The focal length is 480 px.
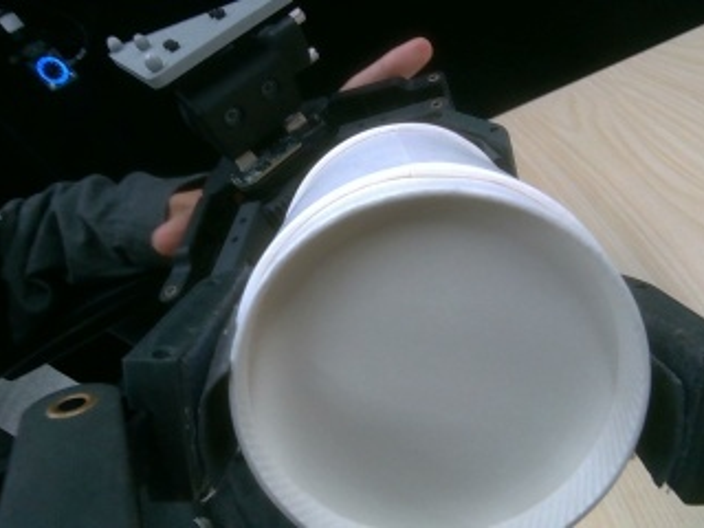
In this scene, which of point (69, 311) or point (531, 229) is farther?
point (69, 311)

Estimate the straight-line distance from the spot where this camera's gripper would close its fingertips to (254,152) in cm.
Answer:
12.1

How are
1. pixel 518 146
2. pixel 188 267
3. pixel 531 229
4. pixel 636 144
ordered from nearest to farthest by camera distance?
pixel 531 229, pixel 188 267, pixel 636 144, pixel 518 146

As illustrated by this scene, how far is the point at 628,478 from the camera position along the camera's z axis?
0.20 m

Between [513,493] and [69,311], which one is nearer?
[513,493]

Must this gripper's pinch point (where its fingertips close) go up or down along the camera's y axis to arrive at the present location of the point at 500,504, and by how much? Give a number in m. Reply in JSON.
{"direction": "down", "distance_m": 0.032}

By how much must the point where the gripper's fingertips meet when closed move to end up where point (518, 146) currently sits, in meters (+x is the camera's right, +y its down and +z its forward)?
(0.128, -0.107, 0.289)

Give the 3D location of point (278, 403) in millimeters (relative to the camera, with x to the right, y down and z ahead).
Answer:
(-11, 22, 75)

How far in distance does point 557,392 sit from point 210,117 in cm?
16.1

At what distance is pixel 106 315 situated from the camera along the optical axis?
370 mm

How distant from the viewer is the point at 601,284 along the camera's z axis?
68 mm

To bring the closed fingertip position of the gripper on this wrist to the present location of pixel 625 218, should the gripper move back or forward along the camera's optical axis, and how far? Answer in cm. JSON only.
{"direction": "forward", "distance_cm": 18.2}

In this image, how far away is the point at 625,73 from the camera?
0.40 m

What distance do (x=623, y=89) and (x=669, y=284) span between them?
0.22 meters

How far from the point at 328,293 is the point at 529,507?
46mm

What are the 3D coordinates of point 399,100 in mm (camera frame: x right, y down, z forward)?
(20, -68, 197)

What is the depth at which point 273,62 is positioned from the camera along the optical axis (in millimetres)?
189

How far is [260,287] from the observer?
0.07 m

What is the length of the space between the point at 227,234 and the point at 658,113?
0.33 m

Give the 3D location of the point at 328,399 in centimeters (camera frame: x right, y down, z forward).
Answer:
(-0.4, 2.1, 7.5)

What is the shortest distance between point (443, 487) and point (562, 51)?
718mm

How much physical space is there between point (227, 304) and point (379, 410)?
33 millimetres

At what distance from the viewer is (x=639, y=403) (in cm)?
7.1

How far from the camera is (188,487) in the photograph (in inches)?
2.72

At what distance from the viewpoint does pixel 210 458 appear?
0.07 m

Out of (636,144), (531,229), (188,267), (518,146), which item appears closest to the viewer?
(531,229)

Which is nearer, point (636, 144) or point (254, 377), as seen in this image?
point (254, 377)
